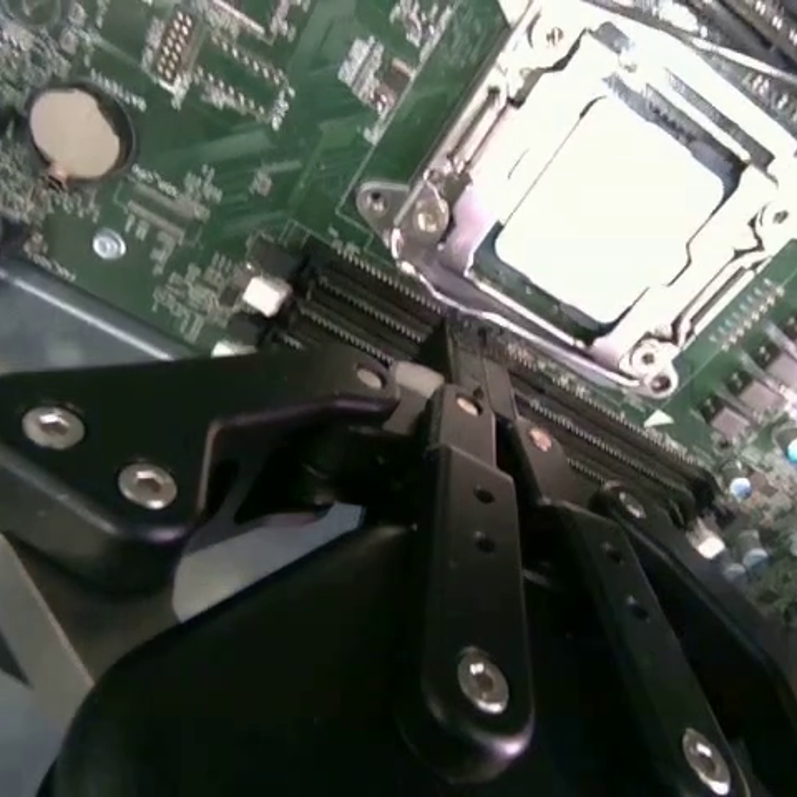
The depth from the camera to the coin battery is 14.8 centimeters.
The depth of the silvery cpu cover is 15.7 centimeters.
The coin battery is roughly 2.3 centimeters across.
